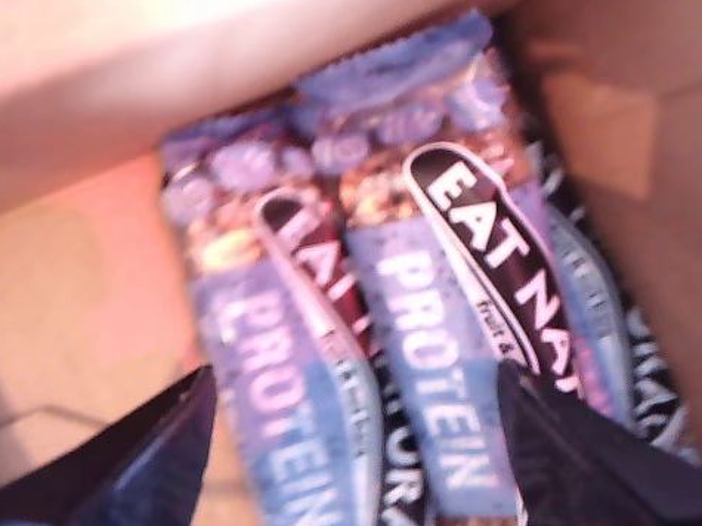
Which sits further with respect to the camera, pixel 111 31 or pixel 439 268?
pixel 439 268

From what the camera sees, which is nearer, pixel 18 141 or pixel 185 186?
pixel 18 141

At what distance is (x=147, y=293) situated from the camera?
0.159 meters

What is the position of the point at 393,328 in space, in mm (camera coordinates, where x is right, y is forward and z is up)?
(9, 144, -14)

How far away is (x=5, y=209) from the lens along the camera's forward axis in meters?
0.146

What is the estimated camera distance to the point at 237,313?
0.145 metres

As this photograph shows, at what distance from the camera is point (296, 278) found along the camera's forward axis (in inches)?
5.67

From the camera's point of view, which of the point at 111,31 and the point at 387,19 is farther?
the point at 387,19

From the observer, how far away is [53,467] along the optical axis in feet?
0.301

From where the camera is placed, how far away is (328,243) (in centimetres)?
14.5

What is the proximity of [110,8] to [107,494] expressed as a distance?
0.060 metres

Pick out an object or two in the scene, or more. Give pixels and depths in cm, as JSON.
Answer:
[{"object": "snackbars", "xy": [429, 364], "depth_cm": 14.3}]

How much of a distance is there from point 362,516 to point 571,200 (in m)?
0.085

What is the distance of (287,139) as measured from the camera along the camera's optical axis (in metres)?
0.142

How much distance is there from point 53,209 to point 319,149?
0.065 m

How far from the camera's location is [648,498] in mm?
83

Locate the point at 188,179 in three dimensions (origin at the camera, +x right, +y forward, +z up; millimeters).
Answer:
(-35, 144, 18)
